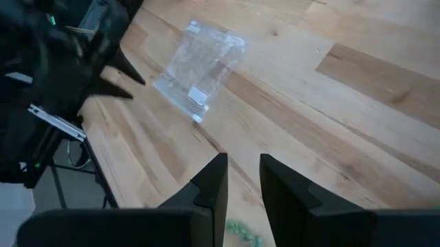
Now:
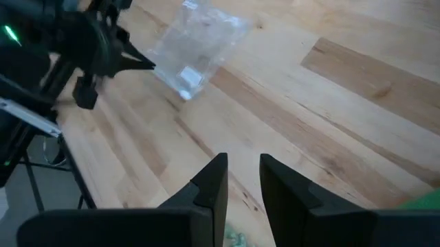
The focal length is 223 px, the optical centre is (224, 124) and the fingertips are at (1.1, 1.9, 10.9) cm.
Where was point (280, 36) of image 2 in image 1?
[294, 43]
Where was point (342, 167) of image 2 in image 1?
[361, 172]
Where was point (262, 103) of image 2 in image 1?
[277, 108]
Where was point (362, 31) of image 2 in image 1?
[379, 36]
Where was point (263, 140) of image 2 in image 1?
[280, 145]
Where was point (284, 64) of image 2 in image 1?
[299, 69]
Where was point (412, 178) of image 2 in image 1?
[433, 183]
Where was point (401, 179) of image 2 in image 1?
[421, 185]
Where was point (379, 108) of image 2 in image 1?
[398, 113]
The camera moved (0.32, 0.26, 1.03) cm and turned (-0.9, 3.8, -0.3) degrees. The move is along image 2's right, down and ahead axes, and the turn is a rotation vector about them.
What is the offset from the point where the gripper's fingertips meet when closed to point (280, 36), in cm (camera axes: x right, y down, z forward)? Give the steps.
In image 1: (294, 43)
Lens distortion: small
Without the rotation = (294, 43) rotated by (0.9, -3.8, 0.3) degrees = (279, 41)
Shift in y = 41 - 36 = 5 px, too small to triangulate
Estimated depth: about 30.8 cm
Right of the camera = (x - centre x) * depth / focal length = (280 - 224) * 30.8 / 223 = 7.7 cm
Down from the camera = (y - centre y) * depth / focal length = (36 - 124) * 30.8 / 223 = -12.2 cm
From the fingertips = (right, down, depth) - fingertips = (7.7, -12.2, 30.8) - (1.1, 1.9, 10.9) = (6.6, -14.1, 19.9) cm
Is that point where the fingertips would close? no
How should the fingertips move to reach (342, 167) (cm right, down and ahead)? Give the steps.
In image 1: (361, 172)
Lens distortion: small
Without the rotation = (361, 172) rotated by (0.9, -3.8, 0.3) degrees = (341, 167)
Shift in x = 341 - 342 = -1 px, too small to triangulate
Estimated depth: about 23.6 cm
Right of the camera: about 12.7 cm
Down from the camera: about 4.6 cm
From the fingertips = (right, down, depth) - fingertips = (12.7, 4.6, 23.6) - (1.1, 1.9, 10.9) = (11.6, 2.7, 12.7) cm
Is that point where the fingertips would close? no
